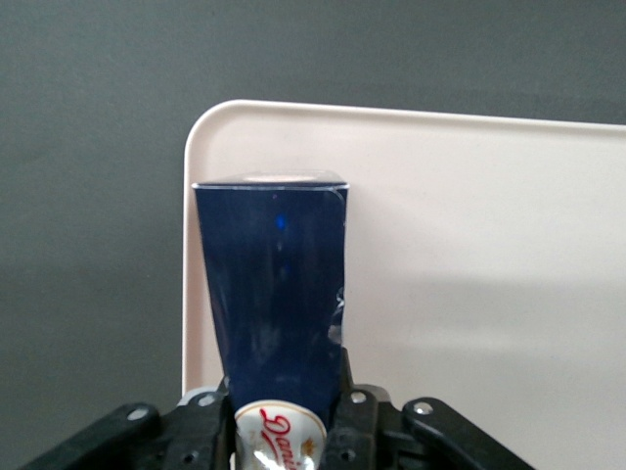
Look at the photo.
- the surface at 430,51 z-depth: 23.9cm
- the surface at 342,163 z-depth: 24.2cm
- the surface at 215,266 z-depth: 10.9cm
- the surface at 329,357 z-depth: 11.5cm
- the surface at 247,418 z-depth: 11.8cm
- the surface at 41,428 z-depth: 25.9cm
